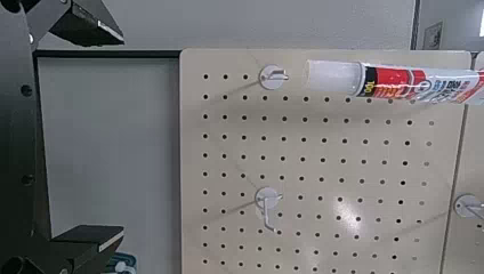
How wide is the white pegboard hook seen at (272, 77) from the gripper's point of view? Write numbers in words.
four centimetres
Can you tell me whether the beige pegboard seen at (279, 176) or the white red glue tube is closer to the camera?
the white red glue tube
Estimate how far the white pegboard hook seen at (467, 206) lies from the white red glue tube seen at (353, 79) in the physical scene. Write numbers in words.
twenty-eight centimetres
